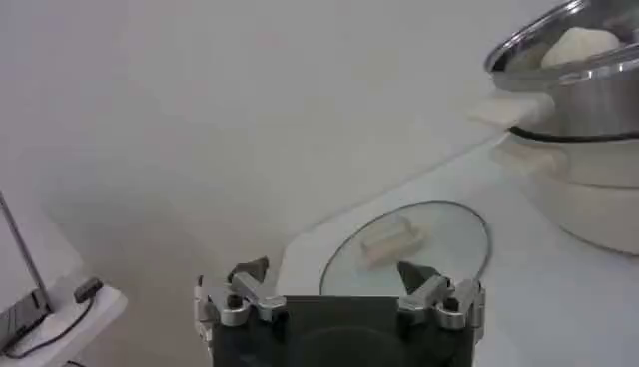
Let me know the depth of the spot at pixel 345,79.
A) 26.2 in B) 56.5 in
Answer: A
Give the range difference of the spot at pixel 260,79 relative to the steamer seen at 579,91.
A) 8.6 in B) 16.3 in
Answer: B
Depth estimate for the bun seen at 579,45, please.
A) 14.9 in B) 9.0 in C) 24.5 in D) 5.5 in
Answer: A
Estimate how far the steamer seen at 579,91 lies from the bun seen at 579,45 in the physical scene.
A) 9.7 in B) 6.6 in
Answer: B
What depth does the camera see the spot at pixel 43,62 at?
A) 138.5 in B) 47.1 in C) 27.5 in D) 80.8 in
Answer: C
